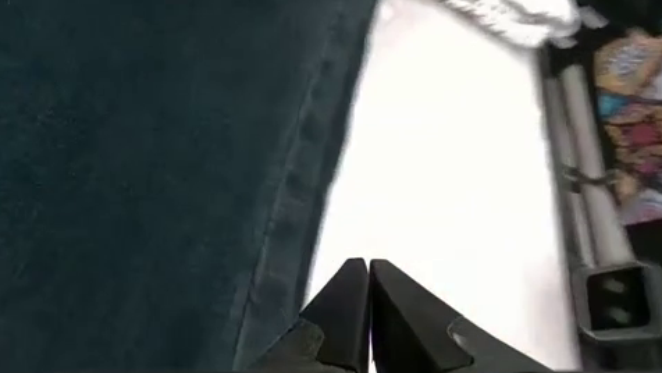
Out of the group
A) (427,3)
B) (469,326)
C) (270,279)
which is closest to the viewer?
(469,326)

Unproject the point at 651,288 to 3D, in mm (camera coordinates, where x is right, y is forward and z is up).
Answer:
(192, 267, -61)

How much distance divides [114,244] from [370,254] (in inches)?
4.33

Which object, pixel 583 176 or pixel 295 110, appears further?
pixel 583 176

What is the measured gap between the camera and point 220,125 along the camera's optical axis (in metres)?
0.204

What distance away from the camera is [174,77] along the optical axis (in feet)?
0.658

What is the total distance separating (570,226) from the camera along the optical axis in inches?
12.65

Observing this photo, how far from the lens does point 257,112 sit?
217 mm

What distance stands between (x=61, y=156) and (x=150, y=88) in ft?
0.155

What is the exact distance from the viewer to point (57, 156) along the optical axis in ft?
0.541

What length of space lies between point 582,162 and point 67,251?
361 mm

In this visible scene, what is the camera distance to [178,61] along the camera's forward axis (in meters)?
0.204

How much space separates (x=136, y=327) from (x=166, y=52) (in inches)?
4.73

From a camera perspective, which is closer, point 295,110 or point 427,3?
point 295,110

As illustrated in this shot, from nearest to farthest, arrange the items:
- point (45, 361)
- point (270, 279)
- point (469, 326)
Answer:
point (469, 326) → point (45, 361) → point (270, 279)

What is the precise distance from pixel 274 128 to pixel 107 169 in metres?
0.078

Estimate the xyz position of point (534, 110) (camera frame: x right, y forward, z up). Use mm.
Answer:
(158, 353, 59)

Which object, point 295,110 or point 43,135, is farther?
point 295,110

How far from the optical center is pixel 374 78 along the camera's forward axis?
0.263 metres

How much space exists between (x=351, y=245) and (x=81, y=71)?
0.135m

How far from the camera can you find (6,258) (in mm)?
145

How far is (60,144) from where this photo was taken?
0.167 m

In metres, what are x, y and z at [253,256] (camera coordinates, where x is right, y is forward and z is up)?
(-0.032, 0.187, -0.029)
